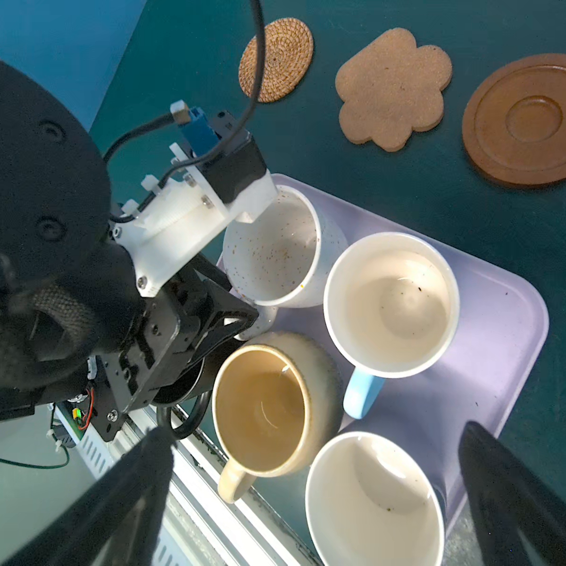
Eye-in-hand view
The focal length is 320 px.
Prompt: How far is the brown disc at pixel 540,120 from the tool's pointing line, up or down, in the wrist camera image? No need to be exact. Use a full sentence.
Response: In the wrist view, the vertical jog that puts the tool tip in line with the brown disc at pixel 540,120 is 7 centimeters up.

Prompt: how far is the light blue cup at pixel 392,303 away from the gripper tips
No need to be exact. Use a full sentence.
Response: The light blue cup at pixel 392,303 lies roughly 21 centimeters from the fingertips.

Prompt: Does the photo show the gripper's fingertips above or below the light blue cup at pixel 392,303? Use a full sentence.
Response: The gripper's fingertips appear below the light blue cup at pixel 392,303 in the photo.

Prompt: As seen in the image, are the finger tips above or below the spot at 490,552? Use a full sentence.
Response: The finger tips appear above the spot at 490,552 in the image.

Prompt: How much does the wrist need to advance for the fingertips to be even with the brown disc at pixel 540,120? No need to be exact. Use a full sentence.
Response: The along-axis distance from the fingertips to the brown disc at pixel 540,120 works out to 22 centimeters.

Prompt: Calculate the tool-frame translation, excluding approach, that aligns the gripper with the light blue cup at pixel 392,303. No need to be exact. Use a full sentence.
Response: The in-plane displacement from the gripper axis to the light blue cup at pixel 392,303 amounts to 8 centimeters right and 7 centimeters down.

